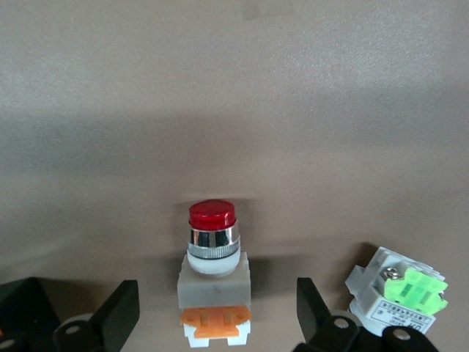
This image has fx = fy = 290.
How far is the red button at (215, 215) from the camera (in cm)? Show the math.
Actual size ≈ 2.2 cm
Opposite edges: (190, 215), (234, 215)
Apparent size = 234 - 190 = 44 px
Depth = focal length * actual size / apparent size = 290 * 2.2 / 44 = 14.5 cm
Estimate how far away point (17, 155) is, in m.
0.146
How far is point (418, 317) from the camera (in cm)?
15.1
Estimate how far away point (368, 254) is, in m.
0.172
